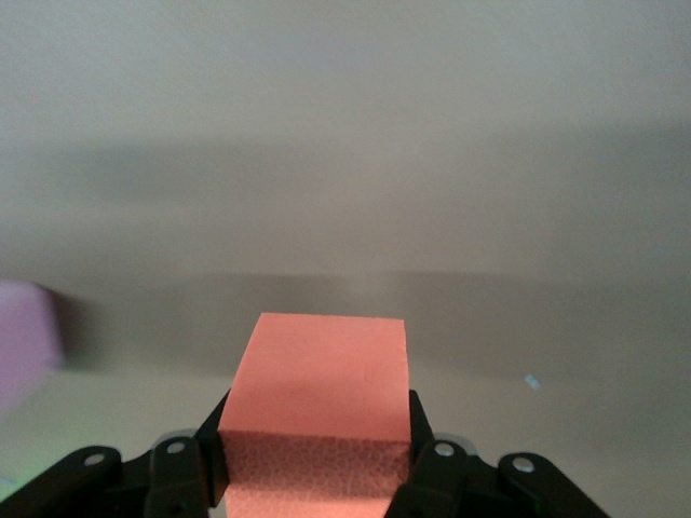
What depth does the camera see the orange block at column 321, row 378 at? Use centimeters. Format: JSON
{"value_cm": 13.3}
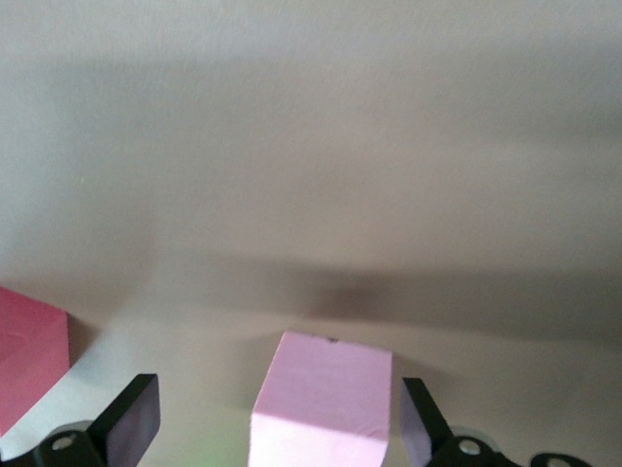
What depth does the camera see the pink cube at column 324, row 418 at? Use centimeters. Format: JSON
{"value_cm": 18.1}
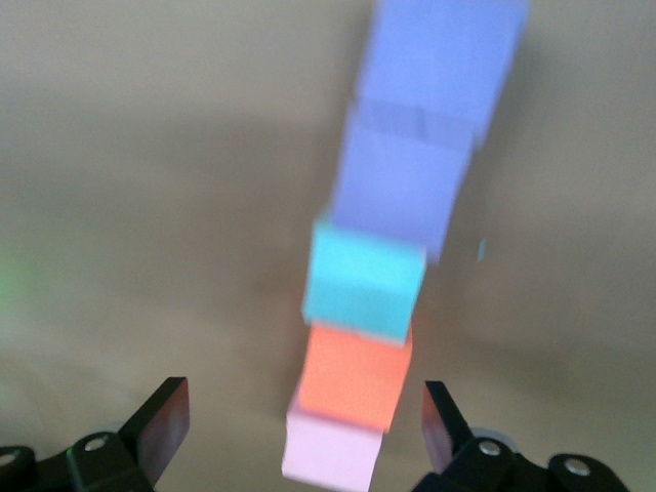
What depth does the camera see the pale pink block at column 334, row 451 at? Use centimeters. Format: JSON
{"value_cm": 26.5}
